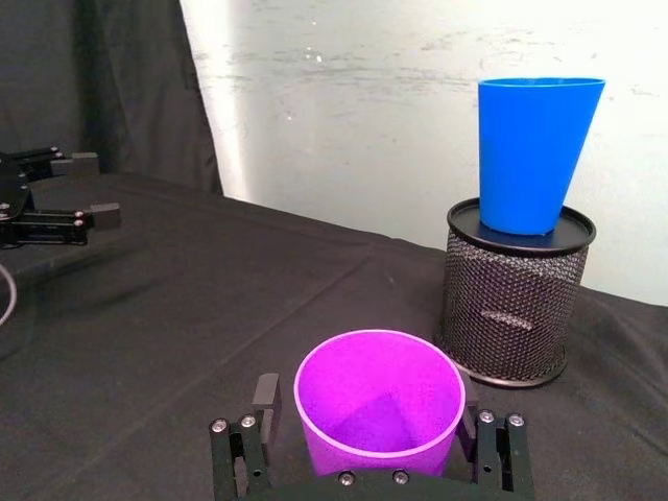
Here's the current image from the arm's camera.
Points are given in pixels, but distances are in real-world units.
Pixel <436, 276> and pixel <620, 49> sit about 41 cm from each other.
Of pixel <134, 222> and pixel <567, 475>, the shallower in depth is pixel <567, 475>.
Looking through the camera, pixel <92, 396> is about 26 cm away.
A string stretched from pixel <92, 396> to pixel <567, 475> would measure 28 cm.
